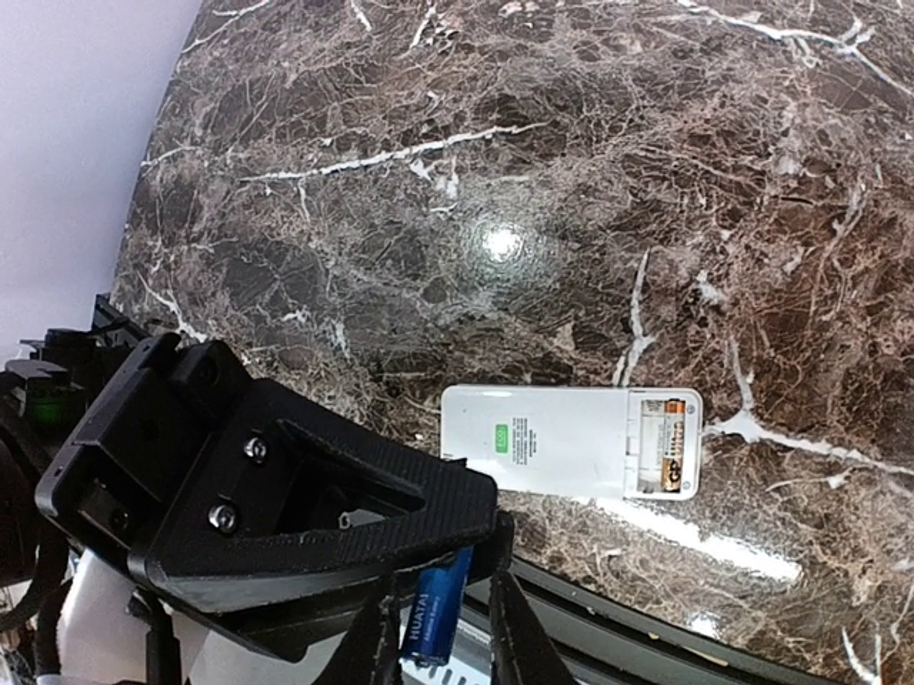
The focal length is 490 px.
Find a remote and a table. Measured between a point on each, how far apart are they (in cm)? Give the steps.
Remote: at (549, 440), depth: about 23.6 cm
Table: at (600, 171), depth: about 24.5 cm
Difference in the image plane: about 14.5 cm
Depth difference = 24.5 - 23.6 = 0.9 cm
Straight-line distance = sqrt(difference in the image plane^2 + depth difference^2) = sqrt(14.5^2 + 0.9^2) = 14.5 cm
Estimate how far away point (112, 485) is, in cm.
10.2
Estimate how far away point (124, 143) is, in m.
0.511
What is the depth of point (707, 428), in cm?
21.3
